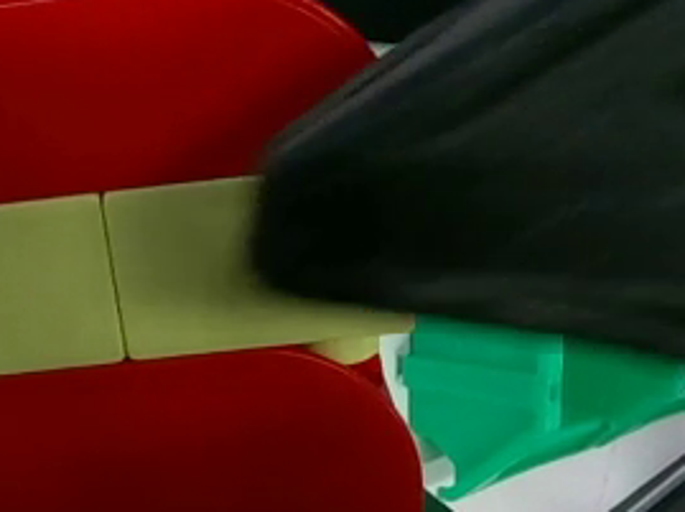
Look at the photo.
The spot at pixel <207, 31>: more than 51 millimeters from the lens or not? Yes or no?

Yes

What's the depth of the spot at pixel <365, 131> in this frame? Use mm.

It's roughly 75 millimeters from the lens.

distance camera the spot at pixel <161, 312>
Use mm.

It's about 103 millimeters away.

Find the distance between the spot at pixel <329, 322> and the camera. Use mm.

107 millimeters from the camera.

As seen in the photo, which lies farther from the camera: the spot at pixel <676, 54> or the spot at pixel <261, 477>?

The spot at pixel <261, 477> is the more distant one.

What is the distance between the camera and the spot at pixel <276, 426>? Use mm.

Estimated at 110 millimeters.

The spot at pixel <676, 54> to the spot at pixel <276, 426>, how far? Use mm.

About 57 millimeters, straight-line.

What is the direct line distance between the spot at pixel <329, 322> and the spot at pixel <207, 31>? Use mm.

roughly 32 millimeters

